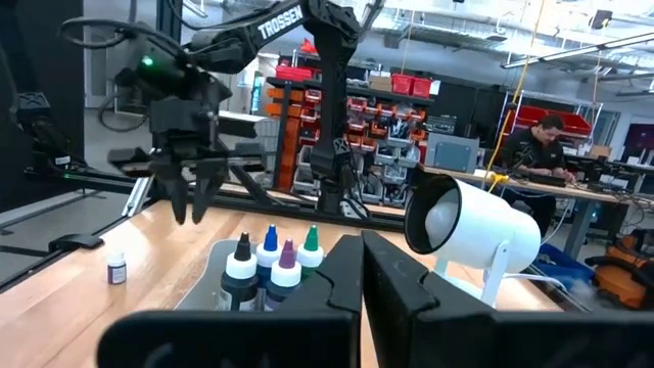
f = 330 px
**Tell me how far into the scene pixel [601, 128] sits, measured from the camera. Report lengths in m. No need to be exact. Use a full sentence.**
The estimated depth of pixel [601, 128] from the camera is 4.62 metres.

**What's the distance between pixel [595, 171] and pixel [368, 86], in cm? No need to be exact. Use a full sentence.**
Going straight from pixel [595, 171] to pixel [368, 86] covers 246 centimetres.

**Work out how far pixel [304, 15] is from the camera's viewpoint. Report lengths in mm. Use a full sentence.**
The range from the camera to pixel [304, 15] is 538 millimetres.

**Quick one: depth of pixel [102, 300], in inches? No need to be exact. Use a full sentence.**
Pixel [102, 300] is at a depth of 14 inches.

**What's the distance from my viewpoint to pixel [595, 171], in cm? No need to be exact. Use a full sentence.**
In camera coordinates, pixel [595, 171] has a depth of 307 centimetres.

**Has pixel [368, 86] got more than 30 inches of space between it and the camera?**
Yep

